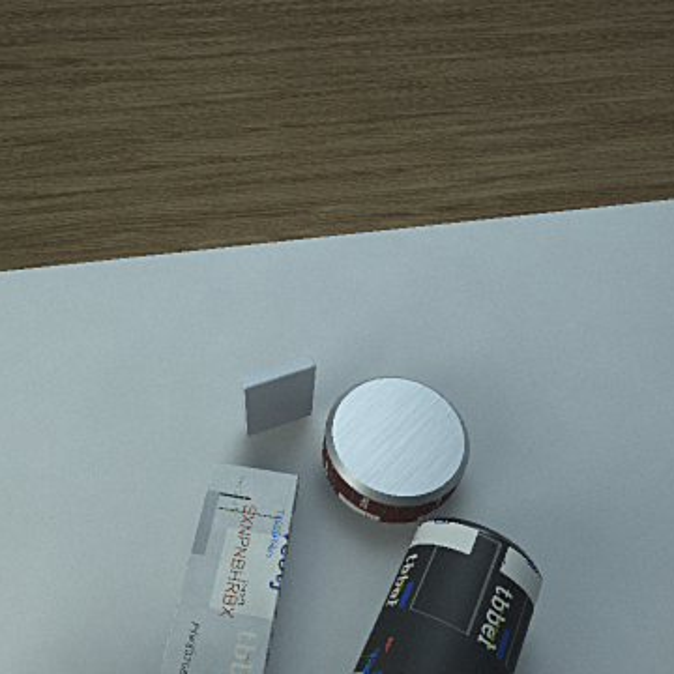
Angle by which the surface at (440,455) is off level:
0 degrees
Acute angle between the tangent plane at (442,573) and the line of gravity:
63 degrees
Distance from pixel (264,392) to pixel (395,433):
8.0 cm
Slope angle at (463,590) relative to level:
7 degrees
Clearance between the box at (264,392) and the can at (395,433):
1.5 cm
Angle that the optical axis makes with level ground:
53 degrees
